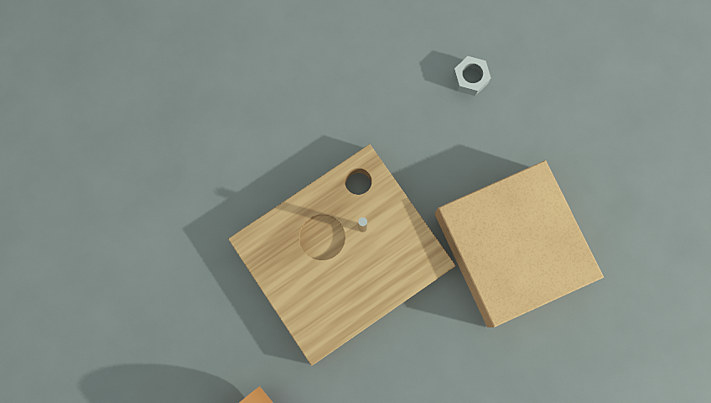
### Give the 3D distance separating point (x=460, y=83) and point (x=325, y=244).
around 0.165 m

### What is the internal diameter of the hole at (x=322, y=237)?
around 0.035 m

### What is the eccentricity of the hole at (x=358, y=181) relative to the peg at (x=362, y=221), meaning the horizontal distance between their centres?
around 0.036 m

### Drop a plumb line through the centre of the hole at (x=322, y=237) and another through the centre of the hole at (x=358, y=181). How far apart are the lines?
around 0.051 m

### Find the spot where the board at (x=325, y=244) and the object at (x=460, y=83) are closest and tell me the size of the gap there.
around 0.085 m

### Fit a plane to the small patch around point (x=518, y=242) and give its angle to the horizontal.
around 0 deg

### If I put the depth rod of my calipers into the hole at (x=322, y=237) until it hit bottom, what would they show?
around 0.005 m

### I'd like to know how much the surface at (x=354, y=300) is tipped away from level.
around 0 deg

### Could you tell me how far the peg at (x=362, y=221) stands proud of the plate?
around 0.034 m

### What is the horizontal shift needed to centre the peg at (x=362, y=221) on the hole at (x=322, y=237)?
around 0.031 m

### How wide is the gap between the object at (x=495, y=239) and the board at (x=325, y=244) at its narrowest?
around 0.004 m

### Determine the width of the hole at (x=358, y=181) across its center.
around 0.021 m

